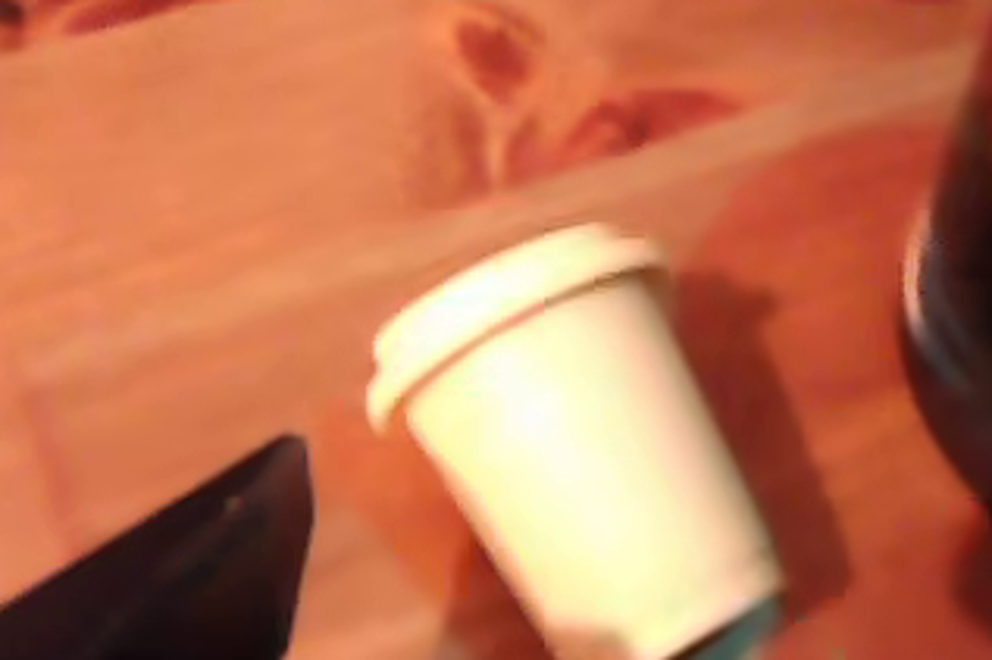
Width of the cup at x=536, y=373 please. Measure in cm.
2.7 centimetres
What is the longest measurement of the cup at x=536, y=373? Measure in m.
0.042 metres
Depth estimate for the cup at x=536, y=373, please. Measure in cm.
14.2 centimetres
